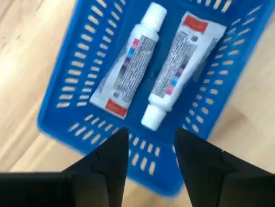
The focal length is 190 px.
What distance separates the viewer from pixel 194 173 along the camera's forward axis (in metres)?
0.079

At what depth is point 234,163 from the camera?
0.064m

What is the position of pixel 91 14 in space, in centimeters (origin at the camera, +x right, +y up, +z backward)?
(-3.3, 6.4, -13.3)

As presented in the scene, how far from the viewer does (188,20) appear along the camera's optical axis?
0.155 metres

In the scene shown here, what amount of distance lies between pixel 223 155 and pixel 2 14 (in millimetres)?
245

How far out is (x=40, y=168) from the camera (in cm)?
20.3

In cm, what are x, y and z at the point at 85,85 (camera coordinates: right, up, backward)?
(-4.6, 1.5, -16.4)

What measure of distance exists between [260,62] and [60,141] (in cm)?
17.0

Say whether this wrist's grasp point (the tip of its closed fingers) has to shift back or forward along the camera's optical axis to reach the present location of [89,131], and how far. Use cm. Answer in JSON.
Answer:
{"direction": "forward", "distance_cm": 4.3}

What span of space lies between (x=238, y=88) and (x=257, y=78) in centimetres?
1.6

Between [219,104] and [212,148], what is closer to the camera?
[212,148]

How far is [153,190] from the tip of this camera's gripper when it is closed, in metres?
0.039

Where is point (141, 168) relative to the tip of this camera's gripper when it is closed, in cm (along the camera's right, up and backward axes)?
(-0.6, -2.7, -2.4)

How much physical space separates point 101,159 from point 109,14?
12.6 centimetres

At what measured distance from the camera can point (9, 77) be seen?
201 mm

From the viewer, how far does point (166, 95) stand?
0.151m

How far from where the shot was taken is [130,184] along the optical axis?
185 mm

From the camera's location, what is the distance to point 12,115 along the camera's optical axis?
204 mm

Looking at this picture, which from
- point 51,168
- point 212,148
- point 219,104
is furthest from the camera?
point 51,168

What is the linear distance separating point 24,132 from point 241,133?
0.220 meters

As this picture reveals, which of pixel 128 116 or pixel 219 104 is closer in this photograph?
pixel 219 104

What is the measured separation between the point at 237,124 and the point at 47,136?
0.620 ft

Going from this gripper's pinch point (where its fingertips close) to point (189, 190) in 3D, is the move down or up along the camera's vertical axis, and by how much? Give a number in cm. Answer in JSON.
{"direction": "down", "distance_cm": 2.0}

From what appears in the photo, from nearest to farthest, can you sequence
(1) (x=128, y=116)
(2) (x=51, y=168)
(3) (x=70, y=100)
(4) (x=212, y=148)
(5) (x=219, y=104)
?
(4) (x=212, y=148)
(5) (x=219, y=104)
(3) (x=70, y=100)
(1) (x=128, y=116)
(2) (x=51, y=168)

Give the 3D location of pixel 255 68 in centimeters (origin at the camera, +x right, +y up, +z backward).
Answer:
(9.9, 2.9, -15.5)

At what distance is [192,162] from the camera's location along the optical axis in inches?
3.17
